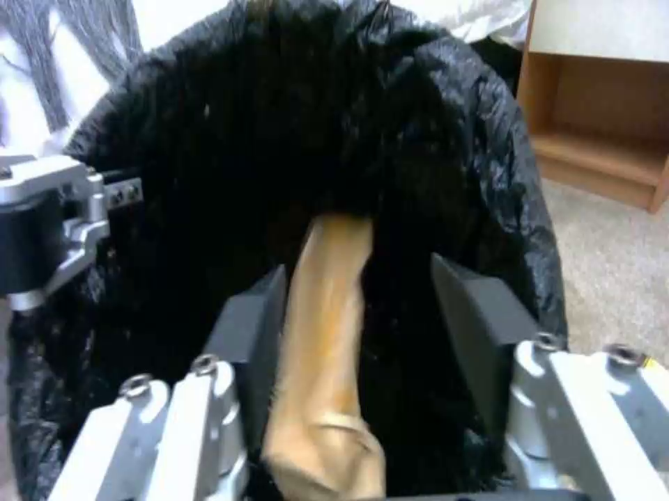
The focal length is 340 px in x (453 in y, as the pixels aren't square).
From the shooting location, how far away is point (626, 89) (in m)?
1.057

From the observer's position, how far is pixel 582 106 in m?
1.155

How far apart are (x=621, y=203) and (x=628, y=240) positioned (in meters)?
0.179

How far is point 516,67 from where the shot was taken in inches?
41.15

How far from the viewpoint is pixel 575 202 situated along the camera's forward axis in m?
0.934

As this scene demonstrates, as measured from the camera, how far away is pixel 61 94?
0.360 m

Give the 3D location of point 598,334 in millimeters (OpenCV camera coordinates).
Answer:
(457, 114, 591)

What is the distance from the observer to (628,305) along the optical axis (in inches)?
25.13

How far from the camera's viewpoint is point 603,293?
26.24 inches

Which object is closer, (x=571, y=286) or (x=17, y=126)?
(x=17, y=126)

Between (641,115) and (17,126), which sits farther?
(641,115)

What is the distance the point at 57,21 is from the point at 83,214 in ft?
0.896

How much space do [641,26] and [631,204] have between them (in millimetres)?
331

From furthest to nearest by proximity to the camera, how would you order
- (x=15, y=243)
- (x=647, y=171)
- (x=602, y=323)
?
(x=647, y=171), (x=602, y=323), (x=15, y=243)

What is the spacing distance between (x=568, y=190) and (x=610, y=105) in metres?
0.320

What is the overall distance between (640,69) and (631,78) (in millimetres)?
30

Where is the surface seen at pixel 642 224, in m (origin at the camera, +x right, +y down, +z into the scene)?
(0.762, -0.042, 0.845)

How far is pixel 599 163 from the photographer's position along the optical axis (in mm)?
952

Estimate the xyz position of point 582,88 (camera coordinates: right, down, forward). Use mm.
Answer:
(831, -400, 1144)

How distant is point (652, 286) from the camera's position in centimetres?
67.8

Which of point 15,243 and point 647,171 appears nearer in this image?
point 15,243

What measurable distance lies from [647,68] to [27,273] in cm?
140.0

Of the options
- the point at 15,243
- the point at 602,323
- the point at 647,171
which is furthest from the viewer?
the point at 647,171
